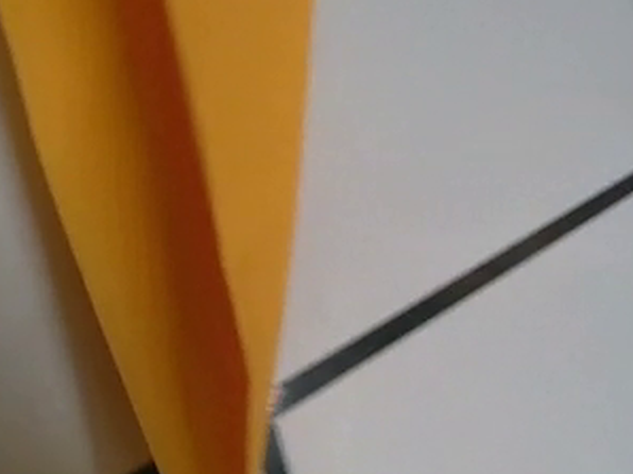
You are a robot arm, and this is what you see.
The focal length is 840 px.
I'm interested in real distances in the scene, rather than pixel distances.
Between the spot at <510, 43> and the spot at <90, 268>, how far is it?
7.7 cm

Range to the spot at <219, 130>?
8.7 cm

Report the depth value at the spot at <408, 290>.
11.9 cm

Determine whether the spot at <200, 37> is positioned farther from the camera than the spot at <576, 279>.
no

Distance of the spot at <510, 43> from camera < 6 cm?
no

